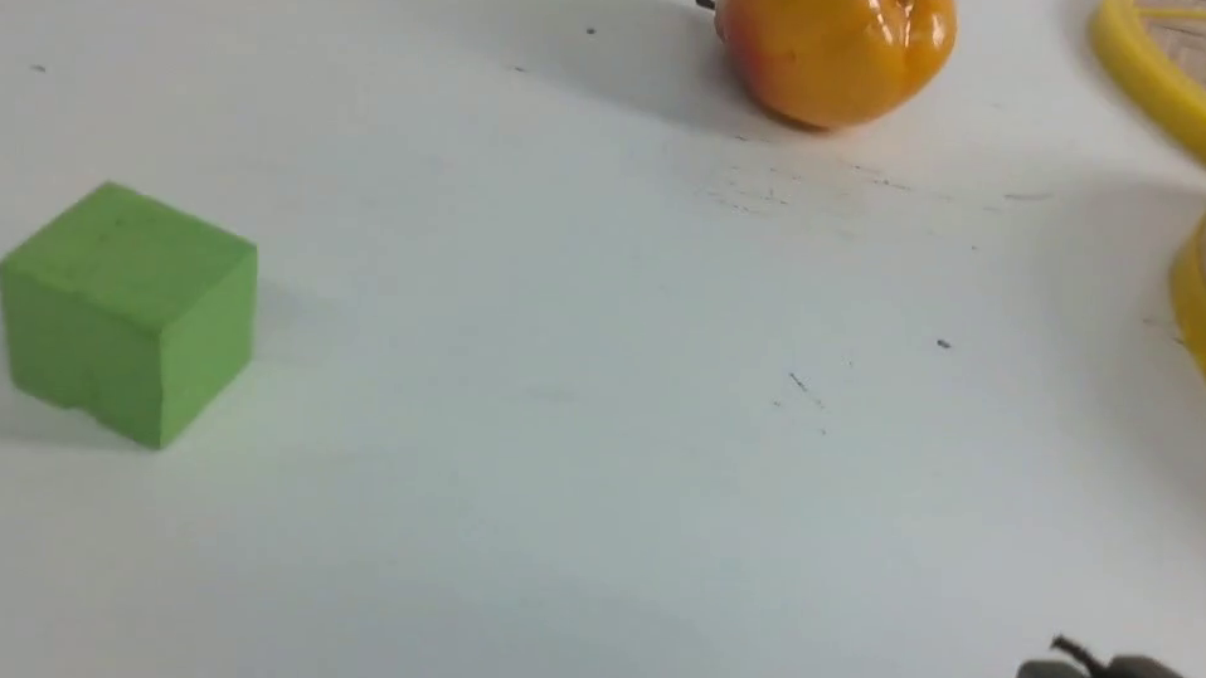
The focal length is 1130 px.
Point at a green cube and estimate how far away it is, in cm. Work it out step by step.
Pixel: (131, 310)
Endpoints: (3, 256), (246, 365)
Apparent size = √((246 − 3)² + (365 − 256)²) = 266 px
Physical size ≈ 5.4 cm
Distance from the camera = focal length × physical size ÷ apparent size = 1130 × 5.4 ÷ 266 = 22.9 cm
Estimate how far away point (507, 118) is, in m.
0.366
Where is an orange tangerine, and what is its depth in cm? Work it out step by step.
Pixel: (836, 50)
Endpoints: (732, 62), (946, 62)
Apparent size = 946 − 732 = 214 px
Physical size ≈ 7.5 cm
Distance from the camera = focal length × physical size ÷ apparent size = 1130 × 7.5 ÷ 214 = 39.6 cm
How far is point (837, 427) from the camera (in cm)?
31.2
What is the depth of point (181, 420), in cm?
24.4
